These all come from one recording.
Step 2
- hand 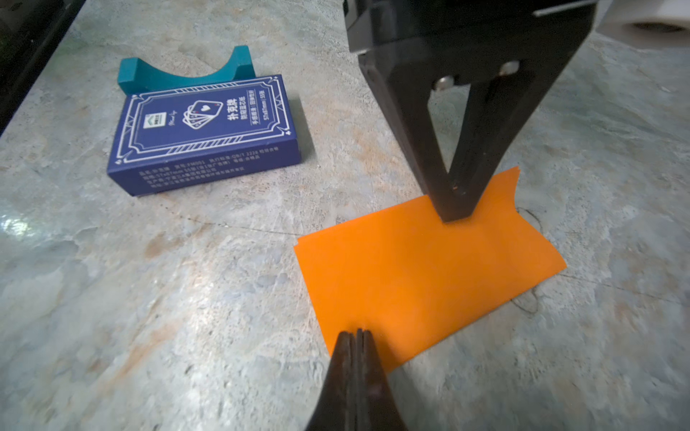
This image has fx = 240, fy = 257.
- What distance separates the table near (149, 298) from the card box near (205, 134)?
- The distance is about 79 mm.
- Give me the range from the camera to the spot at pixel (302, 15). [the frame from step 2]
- I'd say 248 mm.
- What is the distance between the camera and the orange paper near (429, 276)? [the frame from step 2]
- About 114 mm from the camera.
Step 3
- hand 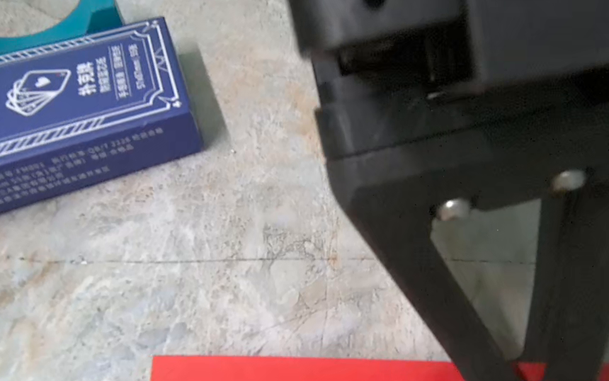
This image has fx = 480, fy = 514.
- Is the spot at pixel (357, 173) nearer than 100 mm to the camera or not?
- Yes.
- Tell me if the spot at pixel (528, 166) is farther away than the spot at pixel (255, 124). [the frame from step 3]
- No.
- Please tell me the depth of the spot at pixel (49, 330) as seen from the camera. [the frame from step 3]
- 148 mm, roughly.
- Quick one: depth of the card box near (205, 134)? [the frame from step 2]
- 130 mm from the camera.
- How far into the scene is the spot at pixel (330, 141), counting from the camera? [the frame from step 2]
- 160 mm, roughly.
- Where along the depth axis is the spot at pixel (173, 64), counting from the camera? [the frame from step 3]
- 185 mm from the camera.
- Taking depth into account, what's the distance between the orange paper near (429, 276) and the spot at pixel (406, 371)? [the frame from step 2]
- It's about 39 mm.
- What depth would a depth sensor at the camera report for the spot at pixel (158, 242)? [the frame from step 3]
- Close to 162 mm.
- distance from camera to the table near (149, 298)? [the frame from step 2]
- Depth: 107 mm.
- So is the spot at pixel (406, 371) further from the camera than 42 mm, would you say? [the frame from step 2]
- Yes.
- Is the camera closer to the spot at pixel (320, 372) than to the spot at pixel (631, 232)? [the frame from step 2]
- Yes.
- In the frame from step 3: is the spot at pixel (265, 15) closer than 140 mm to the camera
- No.
